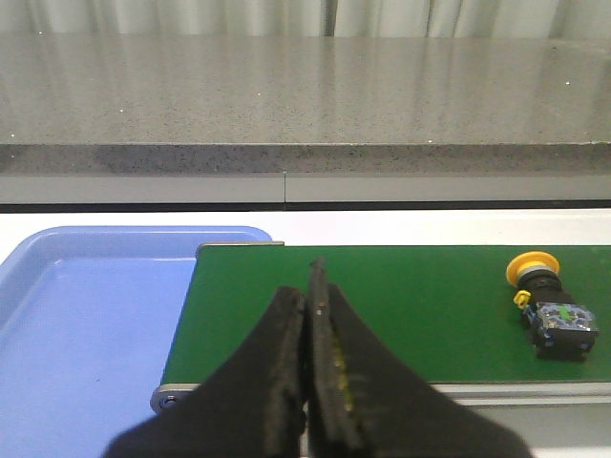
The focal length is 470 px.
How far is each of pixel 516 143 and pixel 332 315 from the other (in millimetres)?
524

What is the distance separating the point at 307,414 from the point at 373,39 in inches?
42.06

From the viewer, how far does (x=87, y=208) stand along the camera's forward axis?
0.598 metres

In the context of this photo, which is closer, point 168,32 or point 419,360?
point 419,360

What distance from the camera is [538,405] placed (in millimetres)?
312

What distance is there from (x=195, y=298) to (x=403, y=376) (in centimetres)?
31.5

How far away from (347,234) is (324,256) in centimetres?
14.7

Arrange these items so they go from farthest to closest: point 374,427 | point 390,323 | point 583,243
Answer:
1. point 583,243
2. point 390,323
3. point 374,427

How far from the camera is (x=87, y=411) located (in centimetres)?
35.4

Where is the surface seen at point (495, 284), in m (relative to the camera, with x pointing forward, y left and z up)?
(0.379, -0.152, -0.062)

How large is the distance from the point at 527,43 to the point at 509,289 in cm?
84.3

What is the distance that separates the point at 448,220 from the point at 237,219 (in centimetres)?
26.2

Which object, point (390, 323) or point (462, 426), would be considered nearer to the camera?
point (462, 426)

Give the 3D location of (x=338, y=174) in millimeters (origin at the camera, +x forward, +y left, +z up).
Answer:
(574, -39, 41)

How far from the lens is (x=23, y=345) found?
40.8 cm

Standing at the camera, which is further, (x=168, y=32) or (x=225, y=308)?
(x=168, y=32)

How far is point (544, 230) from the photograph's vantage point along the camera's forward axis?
22.29 inches

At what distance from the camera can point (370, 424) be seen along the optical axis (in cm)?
6.2

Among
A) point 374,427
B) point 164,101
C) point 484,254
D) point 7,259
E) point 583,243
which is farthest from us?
point 164,101

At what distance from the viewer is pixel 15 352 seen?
0.401m

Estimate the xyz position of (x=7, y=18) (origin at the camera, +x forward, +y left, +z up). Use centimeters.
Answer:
(102.8, 65.4, 41.4)

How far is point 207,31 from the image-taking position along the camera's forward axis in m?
1.072

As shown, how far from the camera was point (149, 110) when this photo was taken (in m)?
0.643
